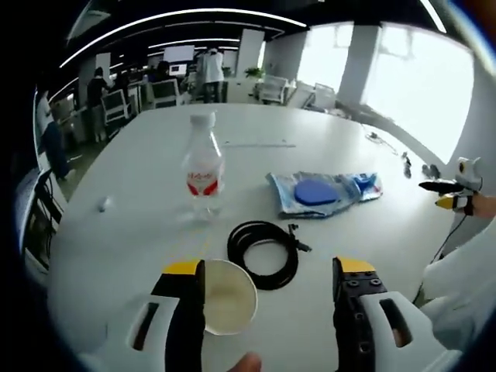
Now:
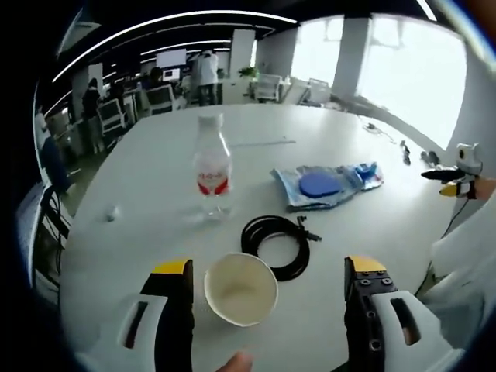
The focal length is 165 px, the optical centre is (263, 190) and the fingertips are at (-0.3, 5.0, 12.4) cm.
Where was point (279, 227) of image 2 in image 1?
[269, 234]
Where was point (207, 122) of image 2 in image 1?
[199, 120]
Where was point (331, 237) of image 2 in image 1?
[323, 247]
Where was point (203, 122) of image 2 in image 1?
[195, 120]
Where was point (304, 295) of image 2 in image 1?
[289, 305]
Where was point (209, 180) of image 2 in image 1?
[198, 180]
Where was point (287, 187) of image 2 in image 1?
[281, 193]
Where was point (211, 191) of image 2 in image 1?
[200, 191]
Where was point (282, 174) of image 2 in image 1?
[277, 179]
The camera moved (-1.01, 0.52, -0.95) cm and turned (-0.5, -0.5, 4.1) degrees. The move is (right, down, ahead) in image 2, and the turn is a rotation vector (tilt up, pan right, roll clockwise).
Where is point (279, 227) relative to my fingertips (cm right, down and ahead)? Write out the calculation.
In image 1: (269, 234)
Lens distortion: small
Without the rotation = (269, 234) rotated by (0.5, 0.5, -4.1) degrees = (273, 232)
Parallax in x = 273 - 279 = -6 px, too small to triangulate
Estimated depth: about 27.2 cm
Right of the camera = (x - centre x) * depth / focal length = (279 - 263) * 27.2 / 165 = 2.6 cm
Down from the camera = (y - centre y) * depth / focal length = (227 - 190) * 27.2 / 165 = 6.1 cm
Offset = (right, down, depth) - fingertips = (2.6, 6.1, 27.2) - (-0.3, 5.0, 12.4) = (2.9, 1.1, 14.8) cm
Would the fingertips close on that exact spot? no
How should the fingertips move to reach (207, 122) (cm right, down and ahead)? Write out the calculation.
In image 1: (199, 120)
Lens distortion: too large to triangulate
Estimated depth: about 17.7 cm
Right of the camera: about -6.7 cm
Down from the camera: about -8.2 cm
Offset = (right, down, depth) - fingertips = (-6.7, -8.2, 17.7) - (-0.3, 5.0, 12.4) = (-6.4, -13.2, 5.3) cm
Would the fingertips close on that exact spot? no
